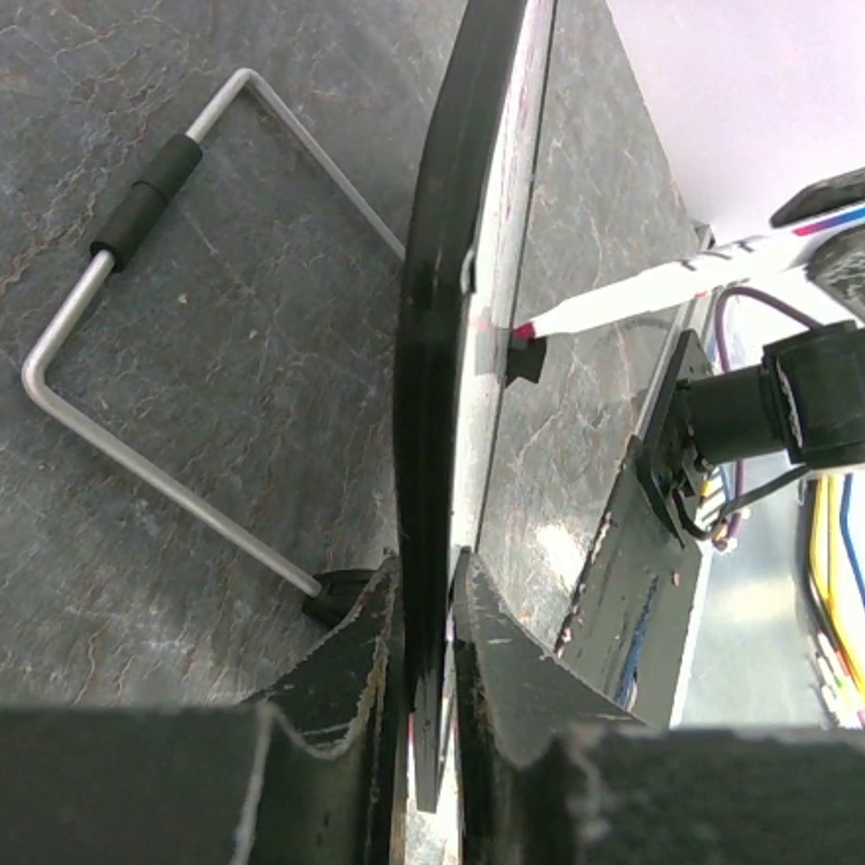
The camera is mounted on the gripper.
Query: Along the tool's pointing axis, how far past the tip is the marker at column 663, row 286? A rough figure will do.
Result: ~7cm
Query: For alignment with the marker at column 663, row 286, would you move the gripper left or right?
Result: Right
